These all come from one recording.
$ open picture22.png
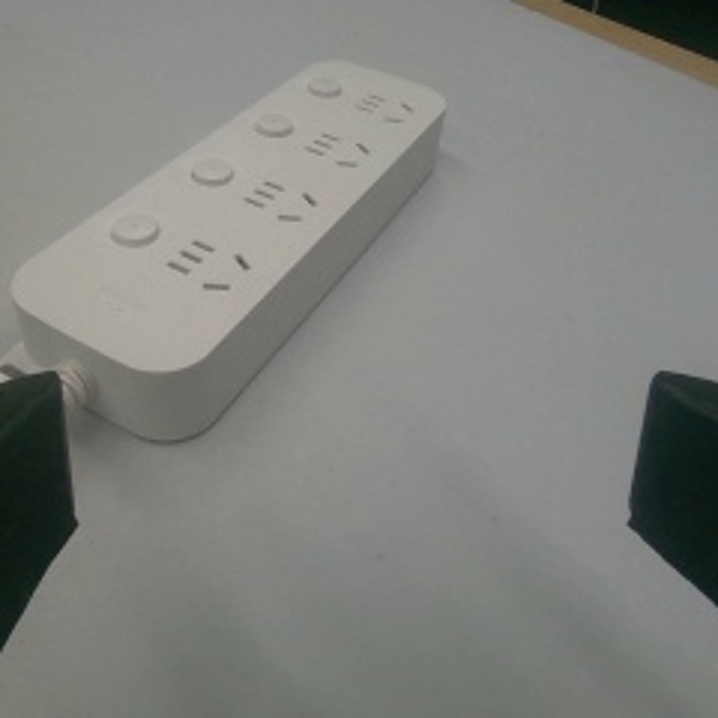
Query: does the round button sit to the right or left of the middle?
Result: left
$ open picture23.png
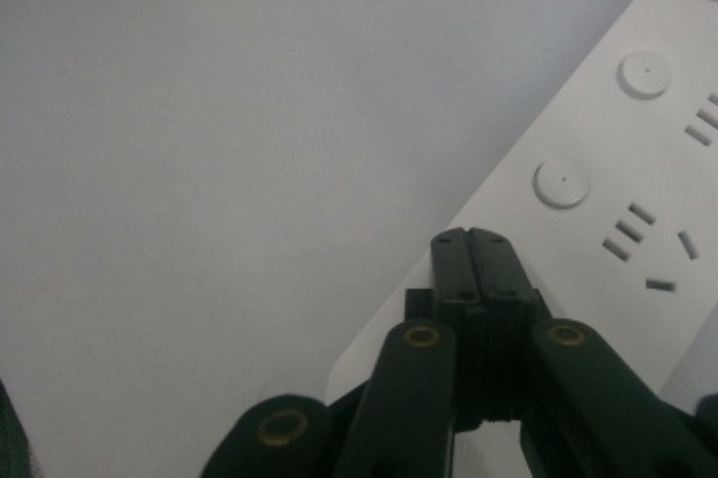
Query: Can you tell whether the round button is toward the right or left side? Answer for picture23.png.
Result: right
